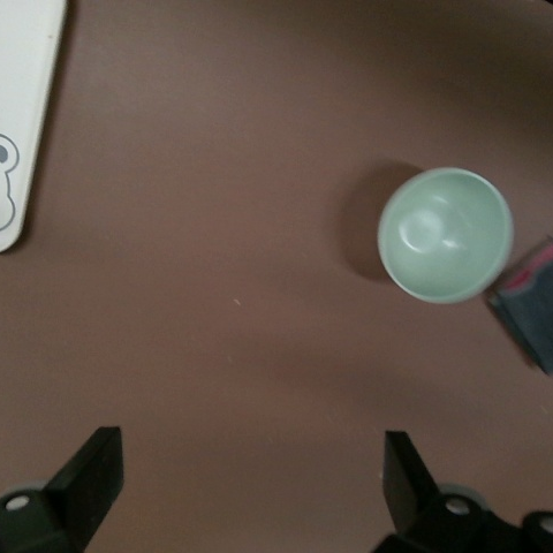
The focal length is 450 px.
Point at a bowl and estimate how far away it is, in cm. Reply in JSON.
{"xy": [446, 229], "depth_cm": 43.7}
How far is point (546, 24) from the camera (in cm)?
41.1
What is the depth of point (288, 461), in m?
0.503
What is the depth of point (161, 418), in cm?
48.3
